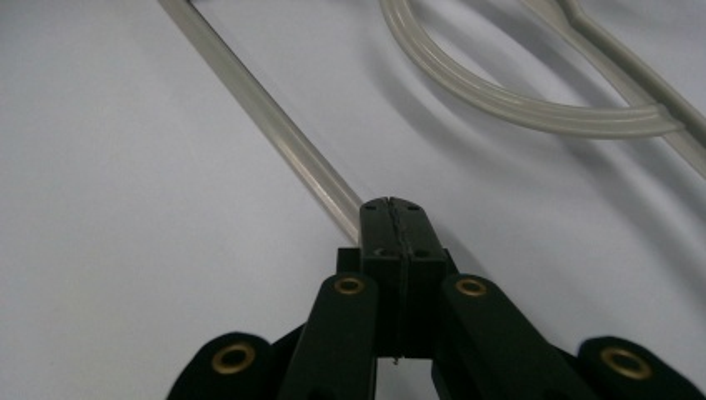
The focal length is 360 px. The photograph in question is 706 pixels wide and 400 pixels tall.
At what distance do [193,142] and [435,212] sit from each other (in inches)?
4.16

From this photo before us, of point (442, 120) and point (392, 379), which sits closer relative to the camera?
point (392, 379)

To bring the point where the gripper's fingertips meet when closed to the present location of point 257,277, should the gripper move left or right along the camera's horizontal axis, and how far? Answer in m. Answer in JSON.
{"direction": "left", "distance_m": 0.044}

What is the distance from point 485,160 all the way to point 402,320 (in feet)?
0.23

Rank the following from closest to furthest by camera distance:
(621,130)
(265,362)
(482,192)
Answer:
(265,362)
(621,130)
(482,192)

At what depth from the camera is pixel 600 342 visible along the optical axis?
5.6 cm

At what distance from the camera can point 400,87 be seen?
15.0 cm

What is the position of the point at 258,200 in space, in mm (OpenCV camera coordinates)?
(-36, 0, 141)

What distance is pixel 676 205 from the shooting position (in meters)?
0.10

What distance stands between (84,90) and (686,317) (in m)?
0.25

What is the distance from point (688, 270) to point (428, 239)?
3.91 inches

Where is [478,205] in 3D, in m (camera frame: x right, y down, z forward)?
(0.045, 0.002, 0.130)

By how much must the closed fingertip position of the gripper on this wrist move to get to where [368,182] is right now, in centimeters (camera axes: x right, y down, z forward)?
(-0.3, -1.2, 1.1)

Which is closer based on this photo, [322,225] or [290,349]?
[290,349]

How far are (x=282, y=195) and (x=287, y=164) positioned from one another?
0.01 meters

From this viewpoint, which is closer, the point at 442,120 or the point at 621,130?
the point at 621,130

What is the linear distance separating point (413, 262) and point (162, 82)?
0.498ft

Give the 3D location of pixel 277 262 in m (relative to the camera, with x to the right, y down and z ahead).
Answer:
(-0.026, 0.022, 0.124)

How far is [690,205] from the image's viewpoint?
10.4 cm

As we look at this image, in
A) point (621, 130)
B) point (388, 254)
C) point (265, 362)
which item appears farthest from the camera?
point (621, 130)

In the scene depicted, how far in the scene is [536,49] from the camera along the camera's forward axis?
0.14m

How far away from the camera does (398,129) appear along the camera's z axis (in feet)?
0.47

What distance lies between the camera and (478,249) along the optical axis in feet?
0.38

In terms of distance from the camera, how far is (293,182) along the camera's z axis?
129mm

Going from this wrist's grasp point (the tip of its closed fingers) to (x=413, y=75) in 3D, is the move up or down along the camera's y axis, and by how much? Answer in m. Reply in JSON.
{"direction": "up", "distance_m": 0.058}

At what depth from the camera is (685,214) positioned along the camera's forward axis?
0.10 metres

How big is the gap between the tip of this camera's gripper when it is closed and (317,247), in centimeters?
2.2
